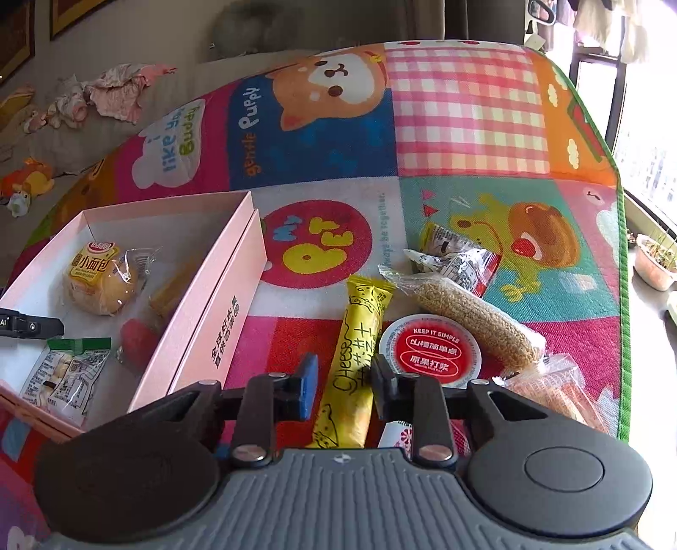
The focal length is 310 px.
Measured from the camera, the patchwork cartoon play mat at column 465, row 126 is 31.1 centimeters away.
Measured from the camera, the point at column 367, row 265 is 26.2 centimeters away.
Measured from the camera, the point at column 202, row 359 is 14.8 centimeters away.
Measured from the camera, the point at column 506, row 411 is 7.3 centimeters away.
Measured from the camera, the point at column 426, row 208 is 30.8 centimeters away.
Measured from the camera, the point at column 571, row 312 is 20.8 centimeters away.
